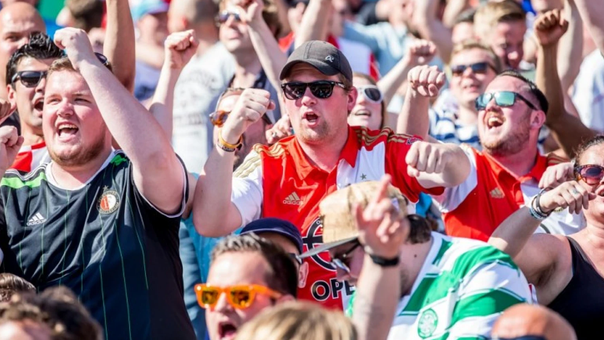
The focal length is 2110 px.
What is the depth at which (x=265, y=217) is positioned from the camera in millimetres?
9977

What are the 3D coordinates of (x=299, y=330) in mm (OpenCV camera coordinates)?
(-8, 449, 5921)

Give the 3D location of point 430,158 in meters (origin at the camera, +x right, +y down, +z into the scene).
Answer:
(0.58, -0.05, 9.48)

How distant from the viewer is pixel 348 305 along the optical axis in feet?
29.5

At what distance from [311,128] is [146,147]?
149cm

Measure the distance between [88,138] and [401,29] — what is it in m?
9.19

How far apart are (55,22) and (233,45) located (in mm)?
5439

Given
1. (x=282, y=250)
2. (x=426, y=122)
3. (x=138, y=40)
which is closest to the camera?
(x=282, y=250)

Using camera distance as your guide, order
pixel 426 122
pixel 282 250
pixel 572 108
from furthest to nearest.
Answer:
pixel 572 108 → pixel 426 122 → pixel 282 250

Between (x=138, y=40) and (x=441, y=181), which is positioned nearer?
(x=441, y=181)

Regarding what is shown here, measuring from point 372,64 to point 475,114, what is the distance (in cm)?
182

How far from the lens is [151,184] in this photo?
9.60m

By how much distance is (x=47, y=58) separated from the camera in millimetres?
12183

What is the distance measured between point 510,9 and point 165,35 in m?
3.65

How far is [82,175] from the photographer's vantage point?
33.7ft

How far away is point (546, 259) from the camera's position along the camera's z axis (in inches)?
401

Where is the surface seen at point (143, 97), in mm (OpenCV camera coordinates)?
(-1248, -572, 16612)

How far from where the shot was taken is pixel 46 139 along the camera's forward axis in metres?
10.4

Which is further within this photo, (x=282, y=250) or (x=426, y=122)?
(x=426, y=122)

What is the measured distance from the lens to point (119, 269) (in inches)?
379

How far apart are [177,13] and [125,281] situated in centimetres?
778

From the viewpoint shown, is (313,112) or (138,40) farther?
(138,40)

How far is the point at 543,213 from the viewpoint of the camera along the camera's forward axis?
9982 mm
